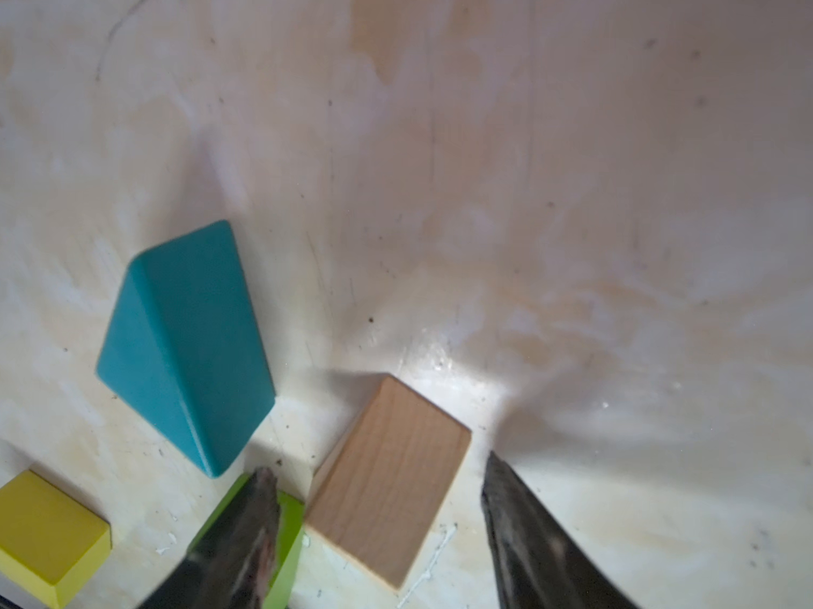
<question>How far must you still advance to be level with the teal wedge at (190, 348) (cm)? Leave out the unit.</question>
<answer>0.5</answer>
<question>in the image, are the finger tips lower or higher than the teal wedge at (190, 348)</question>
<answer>Lower</answer>
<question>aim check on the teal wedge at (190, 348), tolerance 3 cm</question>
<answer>No</answer>
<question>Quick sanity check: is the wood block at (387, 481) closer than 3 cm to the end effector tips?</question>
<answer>Yes</answer>
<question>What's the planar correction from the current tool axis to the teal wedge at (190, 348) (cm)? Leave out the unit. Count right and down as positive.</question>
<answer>(-4.5, -3.7)</answer>
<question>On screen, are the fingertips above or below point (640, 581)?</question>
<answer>Above</answer>
